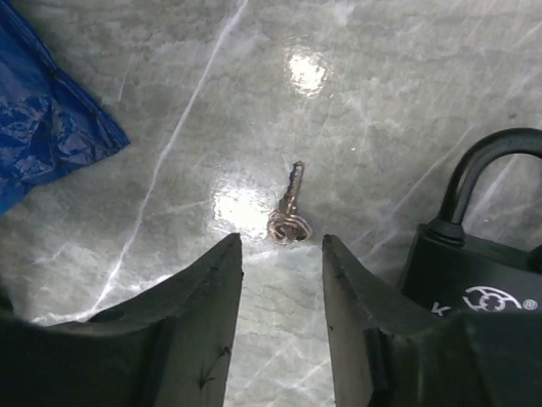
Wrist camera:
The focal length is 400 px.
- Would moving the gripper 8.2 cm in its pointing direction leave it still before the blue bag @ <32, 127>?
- No.
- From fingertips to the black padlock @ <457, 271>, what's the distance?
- 6.1 cm.
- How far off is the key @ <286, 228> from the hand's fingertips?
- 1.9 cm.
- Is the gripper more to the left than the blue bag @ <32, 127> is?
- No.
